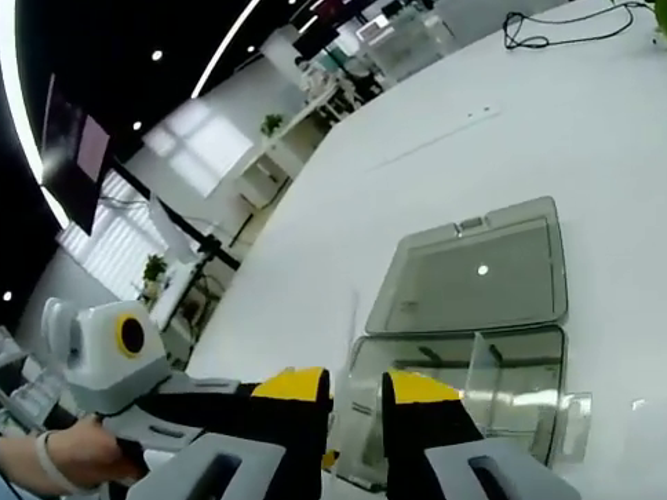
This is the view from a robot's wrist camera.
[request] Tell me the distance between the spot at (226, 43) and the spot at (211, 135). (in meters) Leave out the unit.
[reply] 1.8
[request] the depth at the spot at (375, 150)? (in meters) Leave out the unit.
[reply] 0.7
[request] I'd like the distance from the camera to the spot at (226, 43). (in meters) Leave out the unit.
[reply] 3.8
